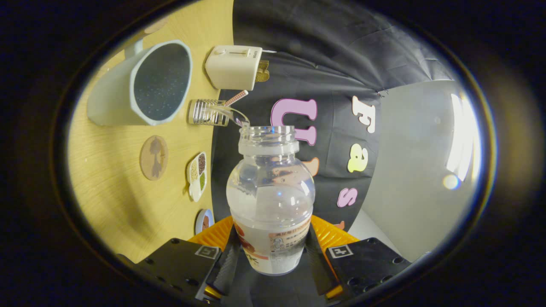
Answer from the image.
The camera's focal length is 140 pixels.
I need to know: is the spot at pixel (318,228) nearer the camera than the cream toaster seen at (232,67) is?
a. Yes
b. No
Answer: a. Yes
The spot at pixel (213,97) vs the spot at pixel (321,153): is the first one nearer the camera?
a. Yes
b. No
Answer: a. Yes
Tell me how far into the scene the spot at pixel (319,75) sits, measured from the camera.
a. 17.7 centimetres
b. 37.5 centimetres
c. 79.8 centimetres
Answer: c. 79.8 centimetres
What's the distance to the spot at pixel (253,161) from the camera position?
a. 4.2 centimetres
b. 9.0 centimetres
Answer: b. 9.0 centimetres
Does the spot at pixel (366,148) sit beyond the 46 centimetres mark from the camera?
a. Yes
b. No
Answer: a. Yes
